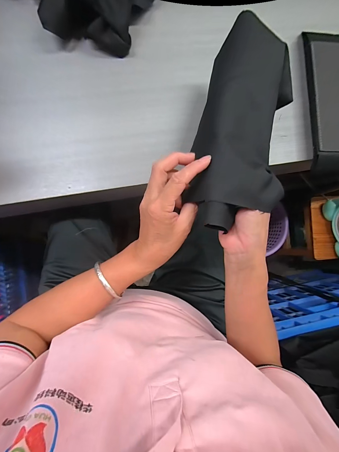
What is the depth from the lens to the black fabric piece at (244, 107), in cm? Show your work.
Edges: (254, 13), (216, 229)
Real span across the line of sight: about 30.5 cm
Span in pixels = sqrt((254 - 216)^2 + (229 - 13)^2) = 219 px
Focal length: about 230 px
Depth = focal length * real span / span in pixels = 230 * 30.5 / 219 = 32.0 cm
